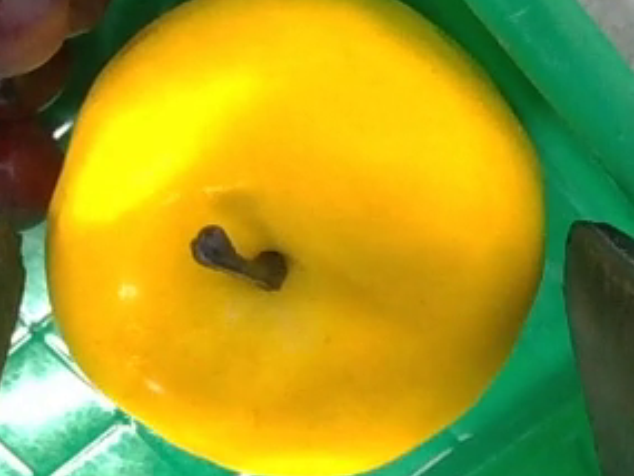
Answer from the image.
### Find the depth of the surface at column 374, row 150. (Unit: cm)
Estimated at 12.6 centimetres.

### Find the depth of the surface at column 303, row 332. (Unit: cm)
Estimated at 13.6 centimetres.

### Find the depth of the surface at column 394, row 445. (Unit: cm)
Estimated at 14.6 centimetres.

### Find the depth of the surface at column 281, row 78. (Unit: cm)
Estimated at 12.6 centimetres.

### Find the depth of the surface at column 290, row 250. (Unit: cm)
Estimated at 13.2 centimetres.

### Find the depth of the surface at column 214, row 239. (Unit: cm)
Estimated at 12.4 centimetres.

### how far is the surface at column 377, row 339 from the surface at column 394, row 445 in real life
(Unit: cm)
Somewhere around 1.9 centimetres.

### At what distance from the camera does the surface at column 377, row 339 appear, in cm?
The surface at column 377, row 339 sits about 13.6 centimetres away.

